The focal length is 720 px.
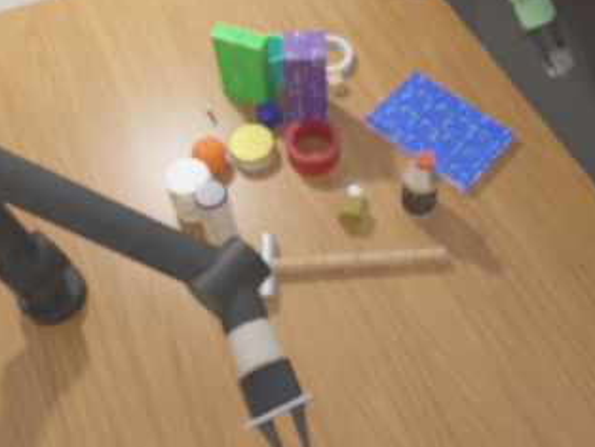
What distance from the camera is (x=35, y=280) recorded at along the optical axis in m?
1.119

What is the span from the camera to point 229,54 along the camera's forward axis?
1316mm

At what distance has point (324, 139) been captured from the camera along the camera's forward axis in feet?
4.498

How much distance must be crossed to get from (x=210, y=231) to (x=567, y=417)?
0.635 m

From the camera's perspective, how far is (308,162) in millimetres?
1293

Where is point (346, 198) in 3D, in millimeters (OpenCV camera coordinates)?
(87, -44, 1262)

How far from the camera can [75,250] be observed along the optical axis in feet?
4.234

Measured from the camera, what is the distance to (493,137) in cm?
132.5

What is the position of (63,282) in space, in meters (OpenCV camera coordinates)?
(-0.360, 0.087, 1.200)

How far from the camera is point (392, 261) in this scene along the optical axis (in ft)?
3.993

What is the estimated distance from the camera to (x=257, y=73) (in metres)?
1.330

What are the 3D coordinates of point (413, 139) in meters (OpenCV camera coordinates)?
(0.217, -0.157, 1.333)

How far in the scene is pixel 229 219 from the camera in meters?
1.213

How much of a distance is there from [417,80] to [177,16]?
21.24 inches
